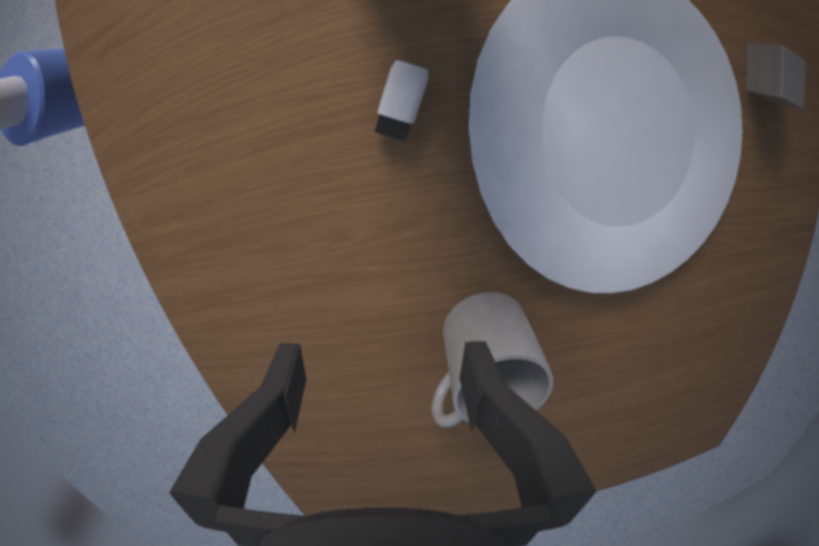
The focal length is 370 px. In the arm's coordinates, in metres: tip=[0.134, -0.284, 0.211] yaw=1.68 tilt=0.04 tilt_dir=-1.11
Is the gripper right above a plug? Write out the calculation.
Plug: at (401, 100)
Going straight down, the gripper lands at: (387, 253)
Gap right in the picture ≈ 0.010 m
Gap up in the picture ≈ 0.111 m
Picture right, in the arm's axes = (cos(yaw), sin(yaw)) = (cos(1.68), sin(1.68)) = (-0.109, 0.994)
Picture up, in the arm's axes = (-sin(yaw), cos(yaw)) = (-0.994, -0.109)
Move = gap right · picture right + gap up · picture up = 0.010 · (-0.109, 0.994) + 0.111 · (-0.994, -0.109) = (-0.111, -0.002) m
Goal = tip + move = (0.134, -0.284) + (-0.111, -0.002) = (0.023, -0.286) m
Length of the move = √((-0.111)² + (-0.002)²) = 0.111 m
Lined up (within 0.02 m)? 0.111 ≥ 0.02, so no
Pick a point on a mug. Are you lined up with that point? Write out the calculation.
Mug: at (504, 342)
Going straight down, the gripper lands at: (387, 253)
Gap right in the picture ≈ 0.078 m
Gap up in the picture ≈ -0.033 m
Picture right, in the arm's axes = (cos(yaw), sin(yaw)) = (cos(1.68), sin(1.68)) = (-0.109, 0.994)
Picture up, in the arm's axes = (-sin(yaw), cos(yaw)) = (-0.994, -0.109)
Move = gap right · picture right + gap up · picture up = 0.078 · (-0.109, 0.994) + (-0.033) · (-0.994, -0.109) = (0.024, 0.081) m
Goal = tip + move = (0.134, -0.284) + (0.024, 0.081) = (0.158, -0.203) m
Length of the move = √(0.024² + 0.081²) = 0.084 m
Lined up (within 0.02 m)? 0.084 ≥ 0.02, so no
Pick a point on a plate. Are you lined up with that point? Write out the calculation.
Plate: at (604, 136)
Going straight down, the gripper lands at: (387, 253)
Gap right in the picture ≈ 0.155 m
Gap up in the picture ≈ 0.098 m
Picture right, in the arm's axes = (cos(yaw), sin(yaw)) = (cos(1.68), sin(1.68)) = (-0.109, 0.994)
Picture up, in the arm's axes = (-sin(yaw), cos(yaw)) = (-0.994, -0.109)
Move = gap right · picture right + gap up · picture up = 0.155 · (-0.109, 0.994) + 0.098 · (-0.994, -0.109) = (-0.114, 0.143) m
Goal = tip + move = (0.134, -0.284) + (-0.114, 0.143) = (0.020, -0.141) m
Length of the move = √((-0.114)² + 0.143²) = 0.183 m
Lined up (within 0.02 m)? 0.183 ≥ 0.02, so no
